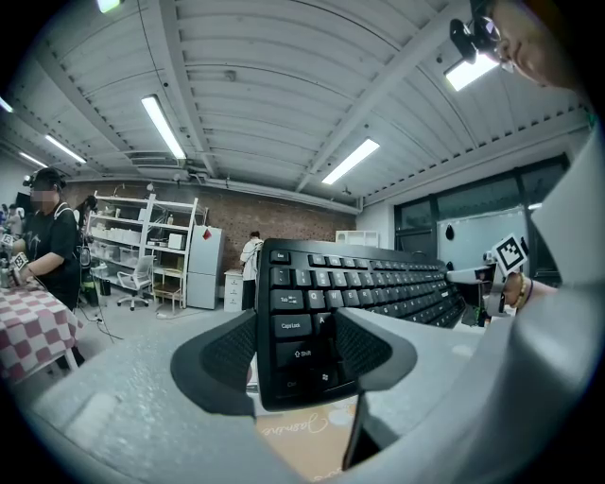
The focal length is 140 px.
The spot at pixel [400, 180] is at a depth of 246.2 centimetres.
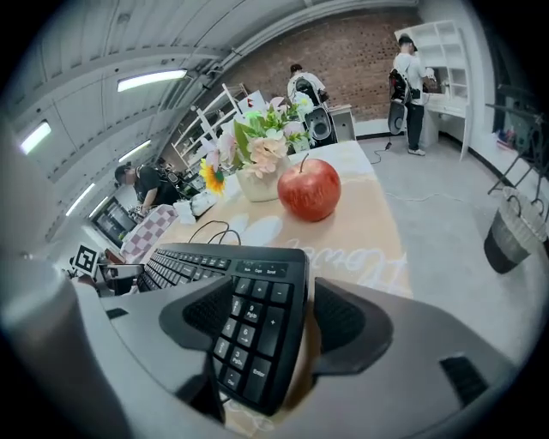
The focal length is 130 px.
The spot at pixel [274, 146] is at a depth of 18.7 centimetres.
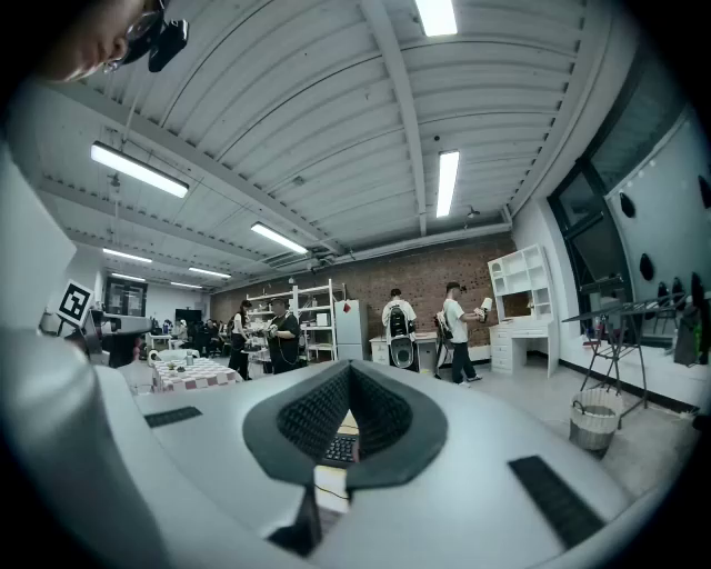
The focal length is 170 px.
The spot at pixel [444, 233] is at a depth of 287.6 centimetres.
